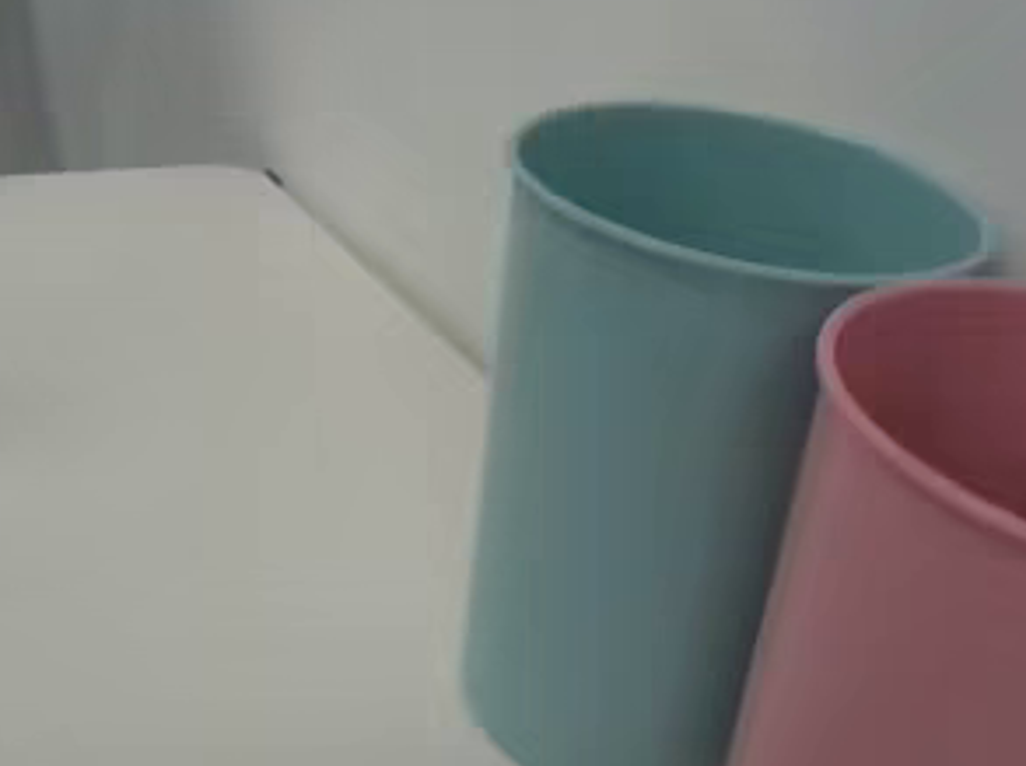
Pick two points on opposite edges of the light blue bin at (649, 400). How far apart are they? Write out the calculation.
True span: about 25.9 cm
Edge pixels: (484, 728), (788, 128)
Span in the image = sqrt((788 - 484)^2 + (728 - 128)^2) = 673 px
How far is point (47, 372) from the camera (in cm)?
72.9
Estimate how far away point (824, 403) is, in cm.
34.5
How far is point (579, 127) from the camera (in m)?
0.499
